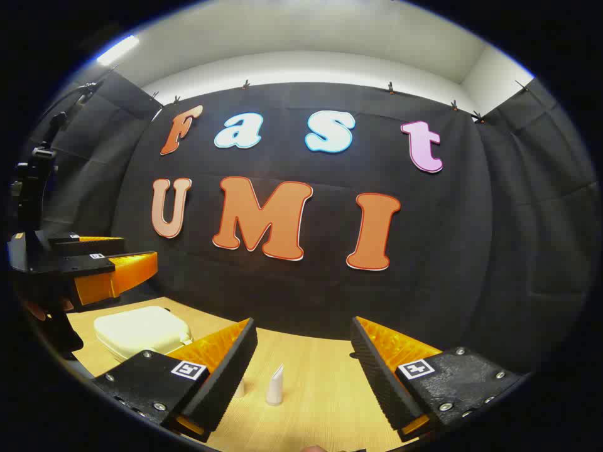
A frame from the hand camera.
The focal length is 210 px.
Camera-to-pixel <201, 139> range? About 29.9 inches
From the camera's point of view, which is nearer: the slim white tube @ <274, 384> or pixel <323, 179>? The slim white tube @ <274, 384>
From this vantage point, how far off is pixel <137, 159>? About 32.6 inches
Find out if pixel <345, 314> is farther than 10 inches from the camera Yep
